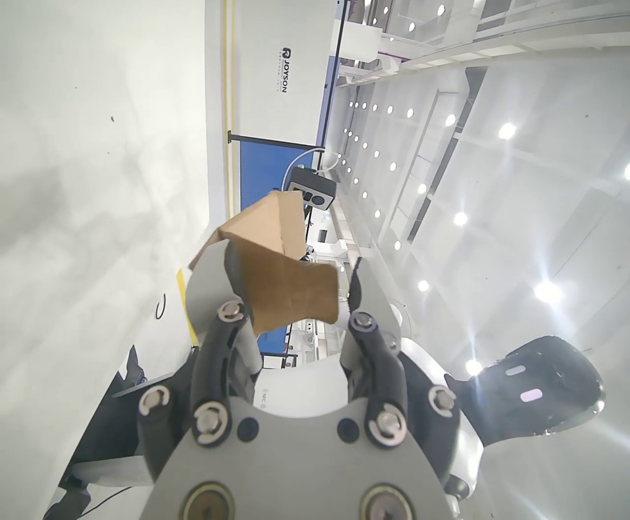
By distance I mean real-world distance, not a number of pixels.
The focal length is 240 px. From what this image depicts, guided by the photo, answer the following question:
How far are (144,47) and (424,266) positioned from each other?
6.206 metres

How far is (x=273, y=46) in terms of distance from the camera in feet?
7.317

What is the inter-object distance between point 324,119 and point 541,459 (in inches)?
217.31

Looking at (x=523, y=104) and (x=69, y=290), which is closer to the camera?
(x=69, y=290)

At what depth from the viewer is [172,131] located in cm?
43.3

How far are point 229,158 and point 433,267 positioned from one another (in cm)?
486.7

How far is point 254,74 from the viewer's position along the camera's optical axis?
236.6 centimetres

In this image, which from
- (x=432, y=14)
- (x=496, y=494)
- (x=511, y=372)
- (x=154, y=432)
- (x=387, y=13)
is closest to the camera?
(x=154, y=432)

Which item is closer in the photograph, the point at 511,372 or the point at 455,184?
the point at 511,372

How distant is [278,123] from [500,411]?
2.962 metres

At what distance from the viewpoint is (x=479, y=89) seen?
4.497 meters

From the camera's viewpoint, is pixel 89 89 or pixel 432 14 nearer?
pixel 89 89

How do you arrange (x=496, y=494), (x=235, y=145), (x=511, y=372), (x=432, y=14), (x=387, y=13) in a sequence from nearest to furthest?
(x=511, y=372) < (x=235, y=145) < (x=496, y=494) < (x=432, y=14) < (x=387, y=13)

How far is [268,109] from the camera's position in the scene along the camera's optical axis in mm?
2548

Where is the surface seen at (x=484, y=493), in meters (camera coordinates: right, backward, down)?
(3.107, -3.542, 3.885)

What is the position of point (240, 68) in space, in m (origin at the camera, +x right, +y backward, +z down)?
(-0.620, -2.337, -2.018)

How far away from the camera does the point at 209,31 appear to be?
1.980 m

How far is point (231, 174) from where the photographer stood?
2.987 metres

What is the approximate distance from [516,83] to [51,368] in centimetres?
636.3

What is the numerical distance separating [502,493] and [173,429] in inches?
231.00

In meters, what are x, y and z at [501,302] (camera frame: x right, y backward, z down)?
(3.500, -3.959, 0.665)

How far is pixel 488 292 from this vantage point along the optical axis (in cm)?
417.0

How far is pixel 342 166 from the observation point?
896.0 centimetres
